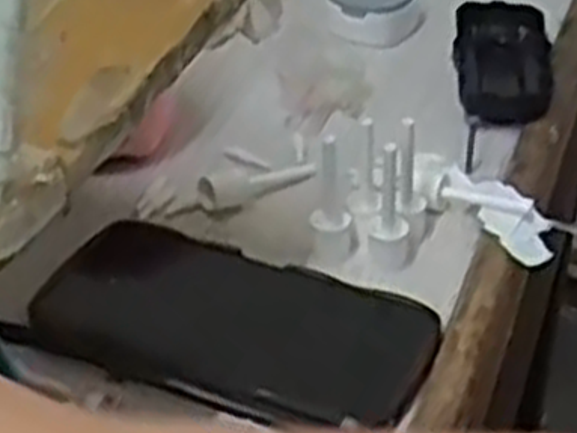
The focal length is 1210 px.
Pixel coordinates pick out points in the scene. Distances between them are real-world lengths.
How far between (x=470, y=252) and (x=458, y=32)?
0.672 feet

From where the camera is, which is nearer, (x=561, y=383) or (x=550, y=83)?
(x=550, y=83)

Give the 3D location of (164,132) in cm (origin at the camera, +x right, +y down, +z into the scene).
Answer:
(-6.6, -4.5, 64.7)

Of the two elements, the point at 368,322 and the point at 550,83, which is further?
the point at 550,83

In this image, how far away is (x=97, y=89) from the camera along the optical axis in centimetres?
40.7

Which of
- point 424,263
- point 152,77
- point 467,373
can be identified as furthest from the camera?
point 424,263

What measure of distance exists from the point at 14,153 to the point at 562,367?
1488mm

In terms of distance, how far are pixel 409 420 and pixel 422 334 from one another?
56mm

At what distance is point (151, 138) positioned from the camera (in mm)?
642

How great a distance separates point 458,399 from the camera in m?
0.483

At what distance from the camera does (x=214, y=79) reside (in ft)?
2.257

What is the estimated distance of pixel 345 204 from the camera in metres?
0.581

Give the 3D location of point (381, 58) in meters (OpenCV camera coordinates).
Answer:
(0.057, -0.096, 0.734)

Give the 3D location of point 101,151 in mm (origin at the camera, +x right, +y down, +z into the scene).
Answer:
(-60, -21, 392)

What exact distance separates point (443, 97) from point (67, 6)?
0.940 feet

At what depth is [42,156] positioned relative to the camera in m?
0.375

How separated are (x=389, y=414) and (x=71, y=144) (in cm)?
18.9

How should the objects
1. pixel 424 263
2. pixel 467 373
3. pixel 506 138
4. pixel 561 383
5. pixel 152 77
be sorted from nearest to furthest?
pixel 152 77 < pixel 467 373 < pixel 424 263 < pixel 506 138 < pixel 561 383

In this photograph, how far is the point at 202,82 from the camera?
2.230ft

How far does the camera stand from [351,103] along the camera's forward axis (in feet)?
2.297

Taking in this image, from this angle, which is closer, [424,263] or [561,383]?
[424,263]

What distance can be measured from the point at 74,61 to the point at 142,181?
214 millimetres

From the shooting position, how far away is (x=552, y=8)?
84.0 centimetres
